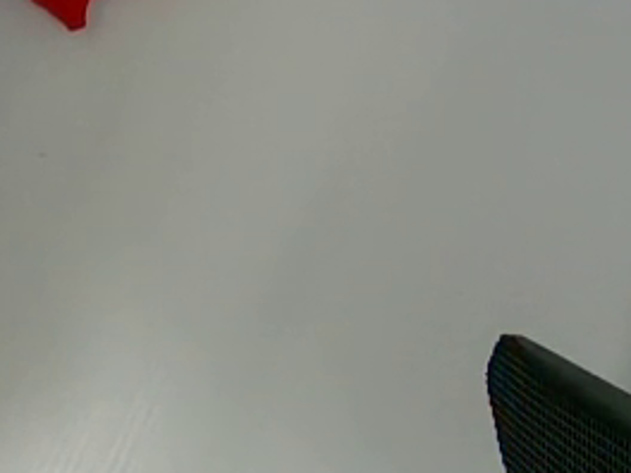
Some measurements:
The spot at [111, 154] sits 19.6 inches from the camera.
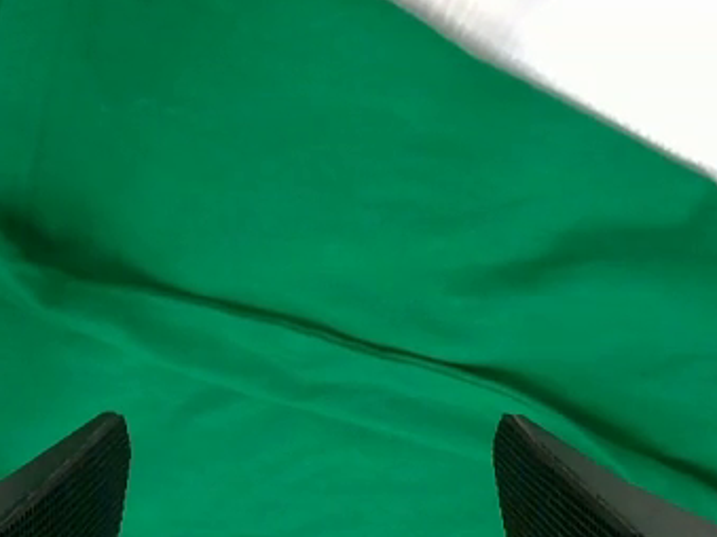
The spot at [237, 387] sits 12.3 inches from the camera.
